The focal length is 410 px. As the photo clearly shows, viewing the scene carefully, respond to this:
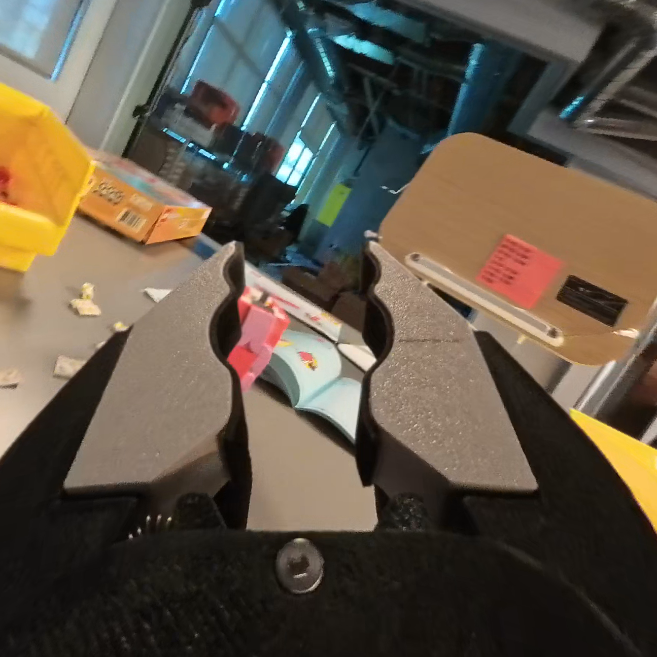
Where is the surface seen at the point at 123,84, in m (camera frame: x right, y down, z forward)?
(-1.642, -1.951, 2.943)

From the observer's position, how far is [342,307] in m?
3.114

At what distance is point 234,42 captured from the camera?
14.197 ft

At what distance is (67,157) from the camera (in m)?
0.327

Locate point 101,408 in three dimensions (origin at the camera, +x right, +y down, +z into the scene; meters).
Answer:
(-0.042, 0.014, 0.075)

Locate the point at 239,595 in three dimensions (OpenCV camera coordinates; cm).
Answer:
(-1.1, 3.0, 5.1)

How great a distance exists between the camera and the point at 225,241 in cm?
444.2

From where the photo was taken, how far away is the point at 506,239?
0.563 m

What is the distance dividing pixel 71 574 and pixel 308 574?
1.15 inches

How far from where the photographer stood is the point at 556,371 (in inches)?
160.12

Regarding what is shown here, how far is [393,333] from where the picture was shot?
95 mm

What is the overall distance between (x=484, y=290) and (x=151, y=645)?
1.784ft

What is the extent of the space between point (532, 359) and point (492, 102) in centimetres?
278.3

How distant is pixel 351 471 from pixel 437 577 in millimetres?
275

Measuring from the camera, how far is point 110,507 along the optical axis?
62 millimetres

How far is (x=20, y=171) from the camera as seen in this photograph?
1.379 ft

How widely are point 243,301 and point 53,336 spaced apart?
131 millimetres
